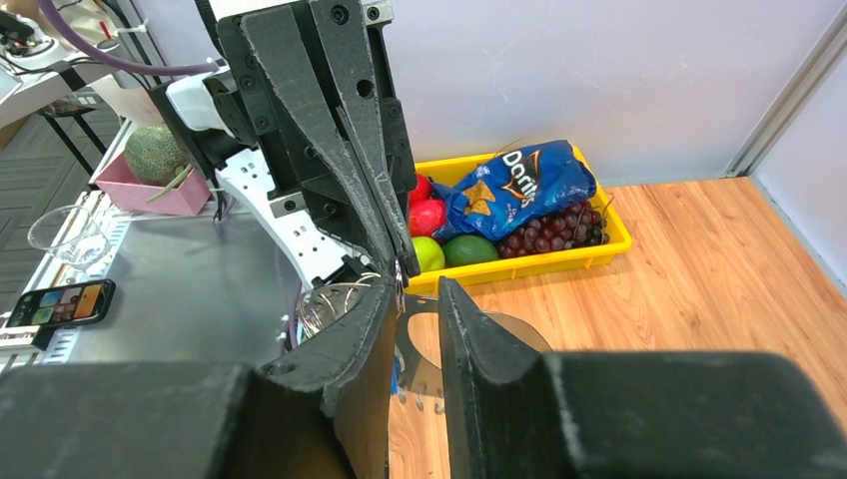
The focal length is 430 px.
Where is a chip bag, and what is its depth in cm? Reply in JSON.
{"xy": [533, 180], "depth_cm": 69.0}
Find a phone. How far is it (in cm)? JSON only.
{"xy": [72, 304], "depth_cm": 66.4}
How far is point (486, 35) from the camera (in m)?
0.633
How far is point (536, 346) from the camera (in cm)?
61.3
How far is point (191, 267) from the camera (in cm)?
72.1
